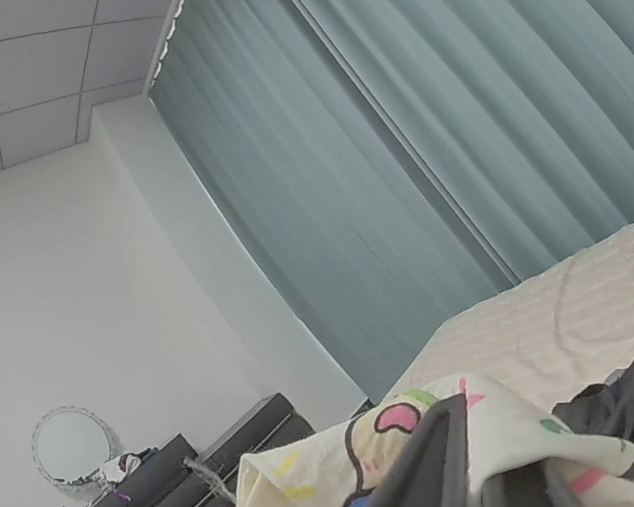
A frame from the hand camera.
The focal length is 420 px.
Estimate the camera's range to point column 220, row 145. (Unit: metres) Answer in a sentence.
Looking through the camera, point column 220, row 145 is about 2.846 metres away.
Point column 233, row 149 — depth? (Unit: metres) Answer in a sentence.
The range from the camera to point column 233, row 149 is 2.756 metres.
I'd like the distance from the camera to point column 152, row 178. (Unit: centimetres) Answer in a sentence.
The range from the camera to point column 152, row 178 is 305.7 centimetres.
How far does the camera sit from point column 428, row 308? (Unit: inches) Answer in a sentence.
The camera is separated from point column 428, row 308 by 86.9 inches.
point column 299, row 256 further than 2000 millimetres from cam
Yes.
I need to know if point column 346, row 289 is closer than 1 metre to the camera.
No.
